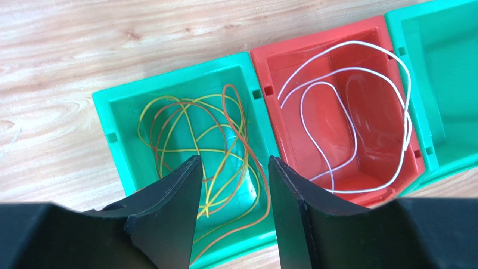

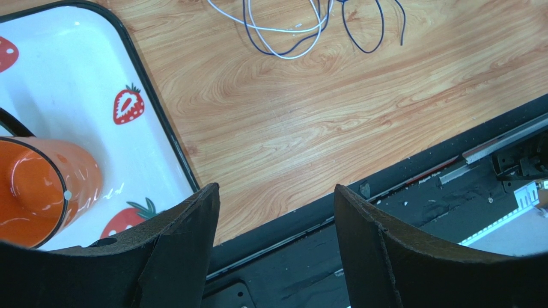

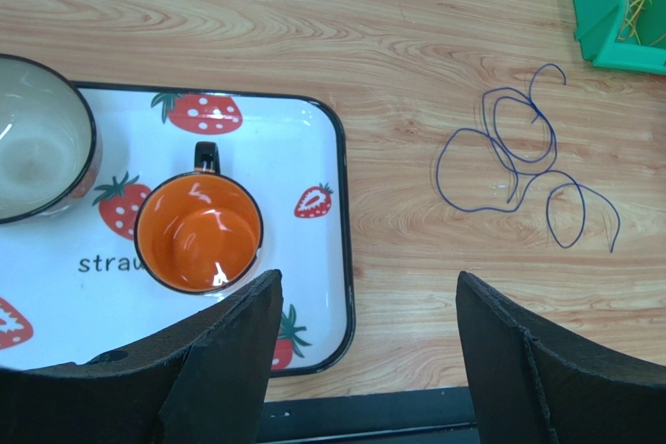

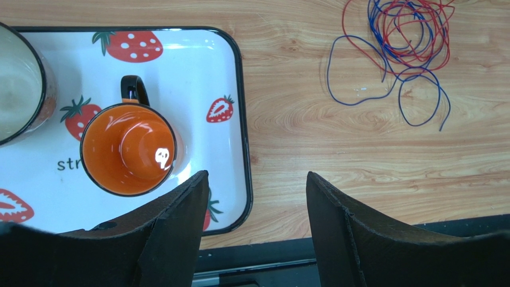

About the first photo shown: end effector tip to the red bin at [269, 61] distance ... 10.2cm.
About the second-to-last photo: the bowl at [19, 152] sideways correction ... Left 29.3cm.
